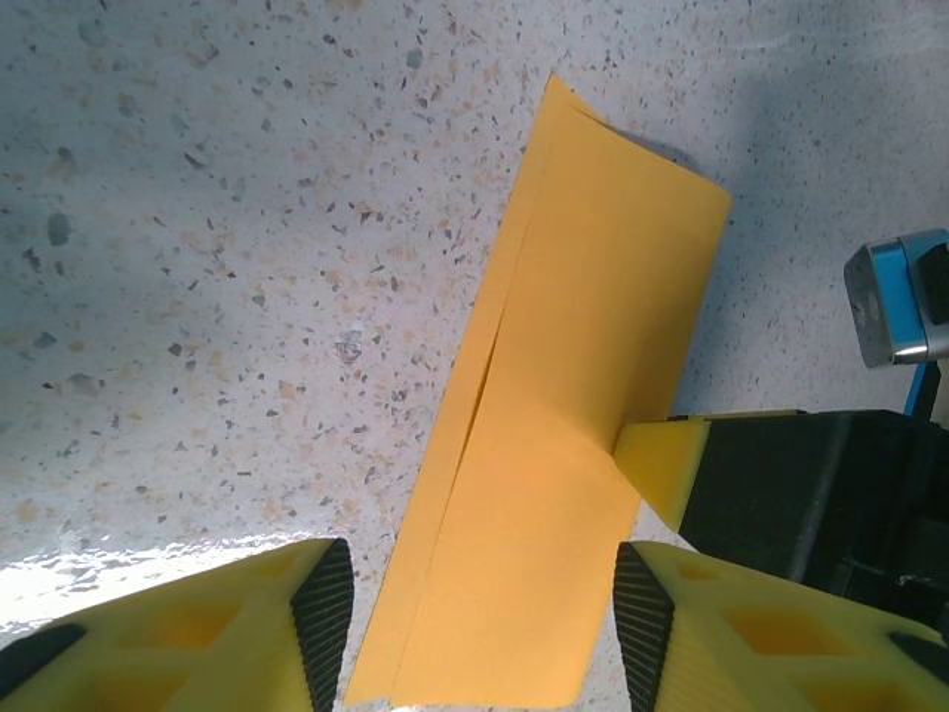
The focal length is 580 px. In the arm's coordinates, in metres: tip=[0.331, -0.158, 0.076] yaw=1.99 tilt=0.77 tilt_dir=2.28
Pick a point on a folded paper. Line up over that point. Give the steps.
Folded paper: pixel (577, 371)
Going straight down, the gripper lands at: (298, 442)
Gap right in the image ≈ 0.106 m
Gap up in the image ≈ -0.003 m
Image right, in the arm's axes = (cos(yaw), sin(yaw)) = (cos(1.99), sin(1.99)) = (-0.407, 0.913)
Image up, in the arm's axes = (-sin(yaw), cos(yaw)) = (-0.913, -0.407)
Move = gap right × image right + gap up × image up = 0.106 × (-0.407, 0.913) + (-0.003) × (-0.913, -0.407) = (-0.040, 0.098) m
New position = tip + move = (0.331, -0.158) + (-0.040, 0.098) = (0.291, -0.060) m
Distance to move = √((-0.040)² + 0.098²) = 0.106 m
Lined up to begin with (within 0.02 m)? 0.106 ≥ 0.02, so no
